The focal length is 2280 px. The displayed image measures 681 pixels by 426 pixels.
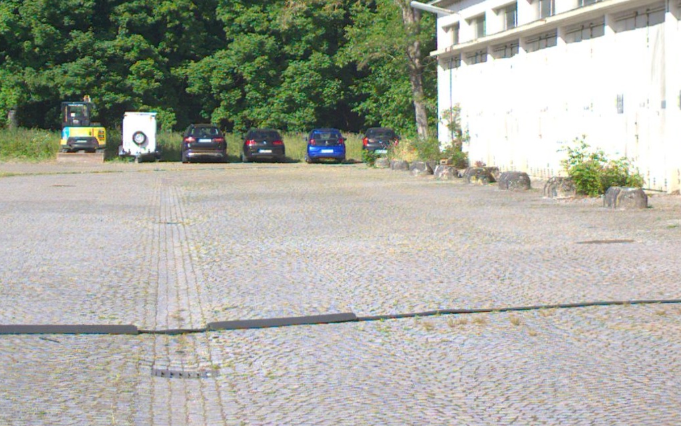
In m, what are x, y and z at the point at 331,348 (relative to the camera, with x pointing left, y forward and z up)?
(0.06, 16.00, -0.94)

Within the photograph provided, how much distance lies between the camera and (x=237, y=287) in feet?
72.4

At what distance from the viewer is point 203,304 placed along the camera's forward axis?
20252mm

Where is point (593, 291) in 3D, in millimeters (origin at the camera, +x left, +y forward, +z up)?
(-2180, 19743, -663)

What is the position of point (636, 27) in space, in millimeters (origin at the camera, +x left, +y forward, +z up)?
(-6402, 49382, 3969)

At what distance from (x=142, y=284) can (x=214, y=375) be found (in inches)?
265

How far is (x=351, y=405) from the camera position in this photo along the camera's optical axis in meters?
12.8

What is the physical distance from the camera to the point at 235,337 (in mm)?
17168

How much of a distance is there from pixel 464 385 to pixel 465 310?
482cm

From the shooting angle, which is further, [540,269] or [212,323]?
[540,269]

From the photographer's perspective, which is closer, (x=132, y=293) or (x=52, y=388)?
(x=52, y=388)

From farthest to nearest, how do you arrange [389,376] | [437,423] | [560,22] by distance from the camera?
[560,22] → [389,376] → [437,423]

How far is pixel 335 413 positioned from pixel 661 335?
4.17 m

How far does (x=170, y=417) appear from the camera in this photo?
496 inches

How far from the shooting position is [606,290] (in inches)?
782

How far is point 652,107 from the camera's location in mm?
47992

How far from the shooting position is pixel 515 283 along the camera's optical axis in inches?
826

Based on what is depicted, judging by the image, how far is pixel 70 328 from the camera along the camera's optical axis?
56.9 feet

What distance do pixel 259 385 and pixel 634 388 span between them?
2.42 meters

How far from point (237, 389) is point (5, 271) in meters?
10.4

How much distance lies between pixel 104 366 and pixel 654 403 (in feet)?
14.2

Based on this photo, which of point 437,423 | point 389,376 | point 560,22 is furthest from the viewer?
point 560,22

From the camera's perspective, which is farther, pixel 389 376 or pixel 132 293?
pixel 132 293
